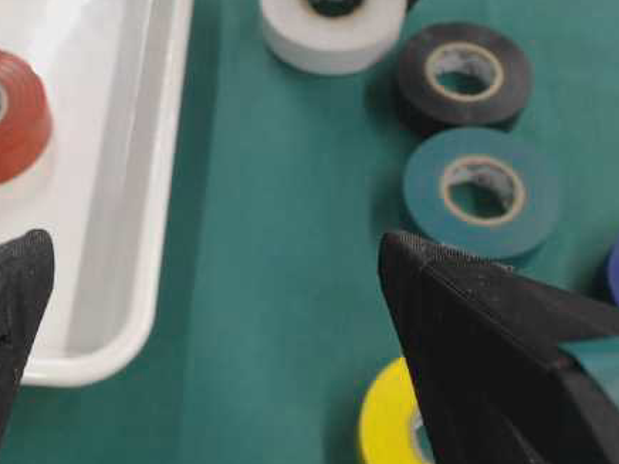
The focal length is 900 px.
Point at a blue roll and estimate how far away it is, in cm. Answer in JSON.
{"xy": [490, 158], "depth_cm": 42.1}
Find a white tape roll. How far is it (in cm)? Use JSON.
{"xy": [320, 44], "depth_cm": 46.3}
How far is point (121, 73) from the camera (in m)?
0.477
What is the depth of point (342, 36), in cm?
46.6
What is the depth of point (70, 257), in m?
0.417
